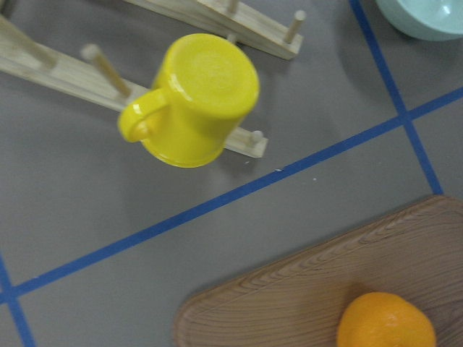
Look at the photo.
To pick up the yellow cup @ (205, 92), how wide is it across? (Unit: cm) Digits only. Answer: 5.9
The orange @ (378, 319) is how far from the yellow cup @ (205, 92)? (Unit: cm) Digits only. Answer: 21.4
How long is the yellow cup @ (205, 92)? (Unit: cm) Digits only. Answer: 9.6
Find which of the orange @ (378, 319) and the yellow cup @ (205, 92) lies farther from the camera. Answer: orange
